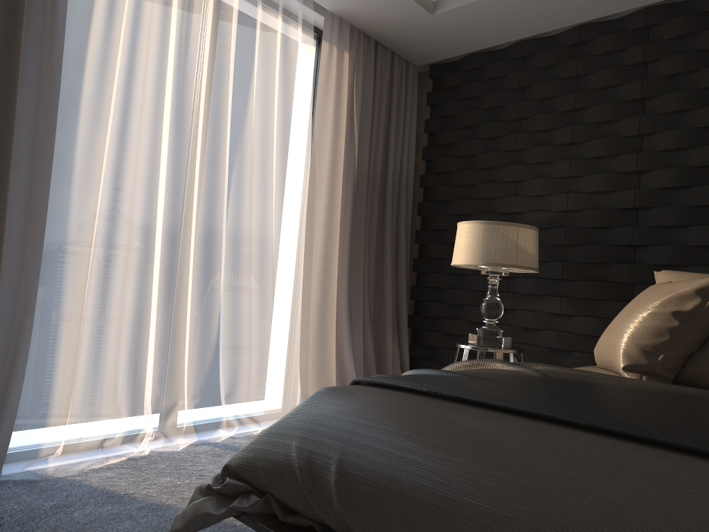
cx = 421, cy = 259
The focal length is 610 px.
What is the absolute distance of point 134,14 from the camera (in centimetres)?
273

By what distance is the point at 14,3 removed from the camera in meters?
2.23

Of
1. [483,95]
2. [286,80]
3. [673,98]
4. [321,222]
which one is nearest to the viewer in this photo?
[673,98]

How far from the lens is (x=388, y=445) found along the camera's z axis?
1.34 m

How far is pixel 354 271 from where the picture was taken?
3896 millimetres

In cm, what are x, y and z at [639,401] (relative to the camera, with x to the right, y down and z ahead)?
(52, 34, 147)

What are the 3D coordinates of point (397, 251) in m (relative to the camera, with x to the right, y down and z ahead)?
(-0.17, -0.06, 4.29)

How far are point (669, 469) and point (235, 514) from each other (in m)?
1.04

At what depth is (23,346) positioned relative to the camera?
90.3 inches

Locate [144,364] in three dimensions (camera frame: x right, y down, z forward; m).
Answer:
(-1.26, 0.47, 2.76)

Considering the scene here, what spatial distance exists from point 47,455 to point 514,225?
228 cm

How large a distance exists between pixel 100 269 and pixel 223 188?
2.33 feet

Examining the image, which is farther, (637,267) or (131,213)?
(637,267)

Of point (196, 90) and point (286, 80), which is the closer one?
point (196, 90)

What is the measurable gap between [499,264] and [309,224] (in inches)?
49.0

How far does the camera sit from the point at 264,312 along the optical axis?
11.1 ft

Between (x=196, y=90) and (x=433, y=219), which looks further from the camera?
(x=433, y=219)

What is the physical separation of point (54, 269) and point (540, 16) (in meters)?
2.82

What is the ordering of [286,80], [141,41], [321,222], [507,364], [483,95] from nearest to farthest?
1. [507,364]
2. [141,41]
3. [286,80]
4. [321,222]
5. [483,95]

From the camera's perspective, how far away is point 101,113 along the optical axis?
2.57 m

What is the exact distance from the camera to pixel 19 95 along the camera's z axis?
231cm

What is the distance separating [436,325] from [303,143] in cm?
148

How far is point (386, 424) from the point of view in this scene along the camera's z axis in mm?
1408
